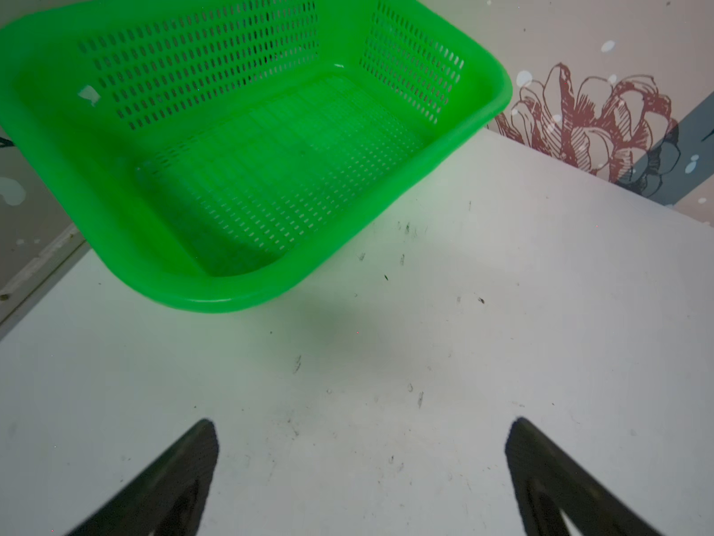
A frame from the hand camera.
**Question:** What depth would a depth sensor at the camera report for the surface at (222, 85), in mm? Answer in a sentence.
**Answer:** I'd say 316mm.

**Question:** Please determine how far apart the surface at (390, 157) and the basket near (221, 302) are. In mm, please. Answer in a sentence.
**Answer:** I'd say 265mm.

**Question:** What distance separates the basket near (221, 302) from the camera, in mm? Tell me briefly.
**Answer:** Roughly 147mm from the viewpoint.

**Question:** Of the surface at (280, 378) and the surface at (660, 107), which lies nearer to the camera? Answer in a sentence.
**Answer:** The surface at (280, 378) is in front.

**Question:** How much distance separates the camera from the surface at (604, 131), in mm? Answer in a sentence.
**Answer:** It's about 391mm away.

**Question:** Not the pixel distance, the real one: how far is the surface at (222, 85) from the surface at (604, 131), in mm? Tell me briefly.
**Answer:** Around 477mm.

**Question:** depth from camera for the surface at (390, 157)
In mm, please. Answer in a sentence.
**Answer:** It's roughly 349mm from the lens.

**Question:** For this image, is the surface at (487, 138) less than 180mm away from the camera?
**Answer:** No

